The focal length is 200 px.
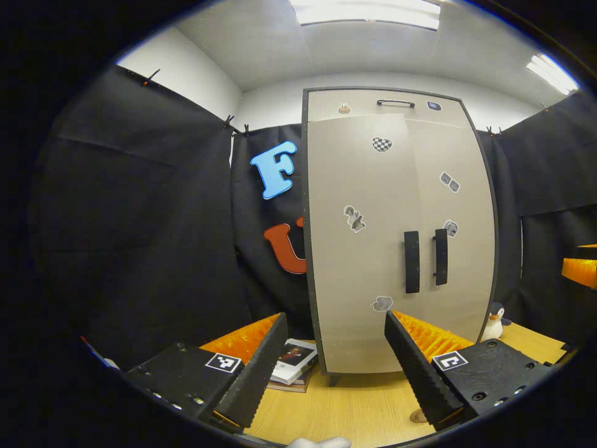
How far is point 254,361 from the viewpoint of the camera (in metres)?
0.076

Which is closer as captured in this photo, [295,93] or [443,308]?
[443,308]

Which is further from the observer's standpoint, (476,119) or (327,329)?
(476,119)

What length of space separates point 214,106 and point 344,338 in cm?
190.0

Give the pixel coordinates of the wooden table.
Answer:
[348,404]

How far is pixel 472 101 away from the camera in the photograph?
39.72 inches

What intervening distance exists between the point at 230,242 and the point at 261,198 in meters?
0.302

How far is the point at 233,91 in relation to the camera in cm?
148.1

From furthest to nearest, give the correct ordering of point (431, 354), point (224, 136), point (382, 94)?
point (224, 136) → point (382, 94) → point (431, 354)

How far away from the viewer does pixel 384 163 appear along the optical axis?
0.396m

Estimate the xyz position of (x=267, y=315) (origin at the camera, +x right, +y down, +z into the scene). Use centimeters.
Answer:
(-20.0, 58.4, 101.3)

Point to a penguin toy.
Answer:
(492,320)

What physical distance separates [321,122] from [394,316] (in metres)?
0.486

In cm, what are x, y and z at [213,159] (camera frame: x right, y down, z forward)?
(-43.9, -35.9, 88.8)

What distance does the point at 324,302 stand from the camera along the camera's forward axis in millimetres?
416

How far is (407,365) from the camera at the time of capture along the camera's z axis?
72 mm

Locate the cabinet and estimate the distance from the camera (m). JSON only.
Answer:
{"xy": [398, 236], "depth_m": 0.381}

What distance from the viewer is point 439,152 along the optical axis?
36.9 cm

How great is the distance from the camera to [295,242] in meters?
0.994

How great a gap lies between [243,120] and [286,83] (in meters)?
0.613
